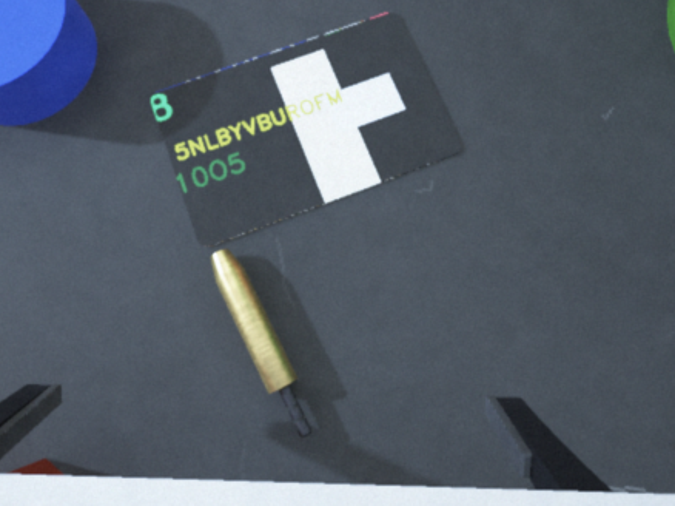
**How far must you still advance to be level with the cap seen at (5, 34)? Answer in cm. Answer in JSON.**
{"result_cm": 3.8}

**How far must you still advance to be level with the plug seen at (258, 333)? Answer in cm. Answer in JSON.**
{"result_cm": 2.4}

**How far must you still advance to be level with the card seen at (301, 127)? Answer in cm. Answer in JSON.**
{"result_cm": 5.4}

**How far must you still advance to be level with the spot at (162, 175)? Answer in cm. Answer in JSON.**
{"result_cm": 4.8}

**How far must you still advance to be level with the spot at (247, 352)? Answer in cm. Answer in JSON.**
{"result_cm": 3.0}

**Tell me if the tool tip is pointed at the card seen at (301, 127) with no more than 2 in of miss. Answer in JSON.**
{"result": false}

